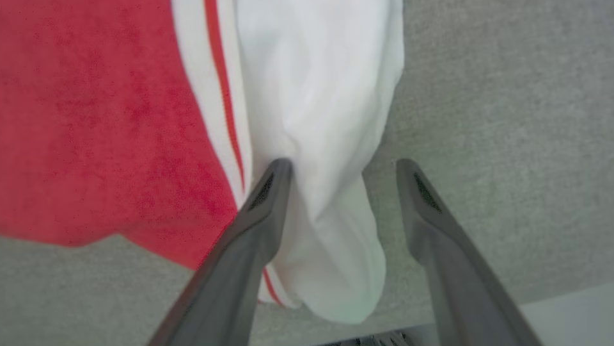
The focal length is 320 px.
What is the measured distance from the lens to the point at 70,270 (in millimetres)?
137

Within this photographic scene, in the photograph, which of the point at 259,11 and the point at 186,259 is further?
the point at 186,259

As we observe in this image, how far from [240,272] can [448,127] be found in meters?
0.092

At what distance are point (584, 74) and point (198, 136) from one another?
0.149 meters

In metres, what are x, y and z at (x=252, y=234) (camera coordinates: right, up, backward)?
(-0.014, -0.015, -0.083)

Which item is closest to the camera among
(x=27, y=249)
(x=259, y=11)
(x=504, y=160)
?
(x=259, y=11)

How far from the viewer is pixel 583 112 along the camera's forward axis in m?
0.110

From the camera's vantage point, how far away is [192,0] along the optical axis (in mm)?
100

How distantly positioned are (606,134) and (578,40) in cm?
3.9

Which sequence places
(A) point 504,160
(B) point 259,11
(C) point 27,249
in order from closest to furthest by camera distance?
(B) point 259,11, (A) point 504,160, (C) point 27,249

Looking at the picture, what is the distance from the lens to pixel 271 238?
0.288ft

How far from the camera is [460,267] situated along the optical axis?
0.070 meters

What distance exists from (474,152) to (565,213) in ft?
0.161

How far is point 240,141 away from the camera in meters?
0.108

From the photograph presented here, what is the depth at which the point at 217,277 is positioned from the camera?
73mm

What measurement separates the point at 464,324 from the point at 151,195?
0.106 meters

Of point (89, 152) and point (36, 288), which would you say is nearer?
point (89, 152)

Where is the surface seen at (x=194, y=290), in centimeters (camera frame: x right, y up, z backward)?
(-2.3, -2.4, -7.0)

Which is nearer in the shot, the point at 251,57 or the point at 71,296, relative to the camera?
the point at 251,57

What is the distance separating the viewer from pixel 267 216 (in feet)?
0.285

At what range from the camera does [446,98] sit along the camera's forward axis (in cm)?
11.5

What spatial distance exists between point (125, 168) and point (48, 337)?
89 mm

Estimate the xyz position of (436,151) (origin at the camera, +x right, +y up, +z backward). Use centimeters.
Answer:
(5.1, 0.9, -12.0)
